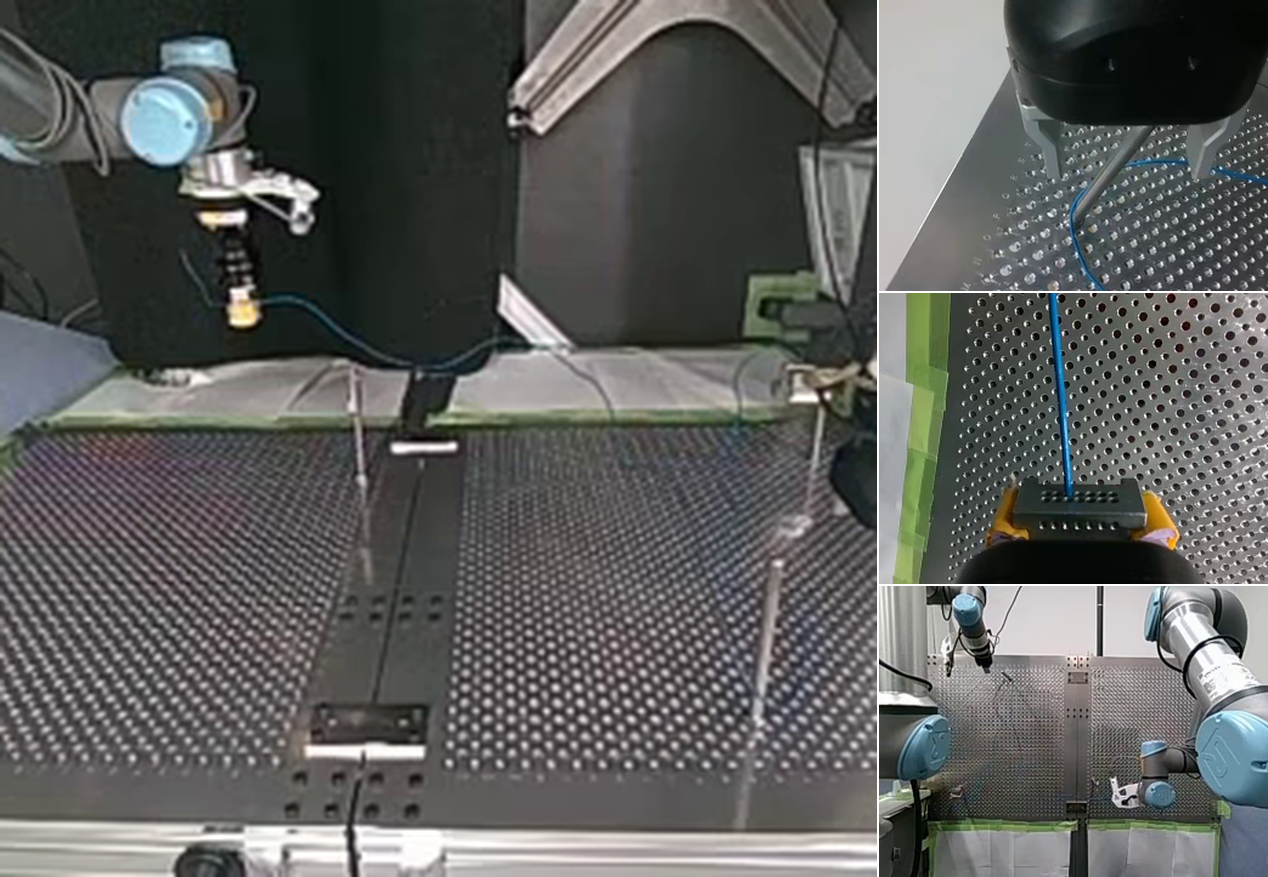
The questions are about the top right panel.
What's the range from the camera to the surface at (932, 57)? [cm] The distance between the camera and the surface at (932, 57) comes out to 38.9 cm.
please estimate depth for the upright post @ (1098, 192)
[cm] Relative to the camera, the upright post @ (1098, 192) sits at a depth of 27.6 cm.
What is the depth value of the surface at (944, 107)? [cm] The surface at (944, 107) is at a depth of 36.1 cm.
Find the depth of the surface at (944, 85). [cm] The picture puts the surface at (944, 85) at a depth of 37.4 cm.
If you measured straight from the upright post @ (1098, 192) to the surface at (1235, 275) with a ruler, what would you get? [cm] Taking depth into account, the upright post @ (1098, 192) and the surface at (1235, 275) are 18.5 cm apart.
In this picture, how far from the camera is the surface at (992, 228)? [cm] Along the camera's viewing axis, the surface at (992, 228) is 31.0 cm out.
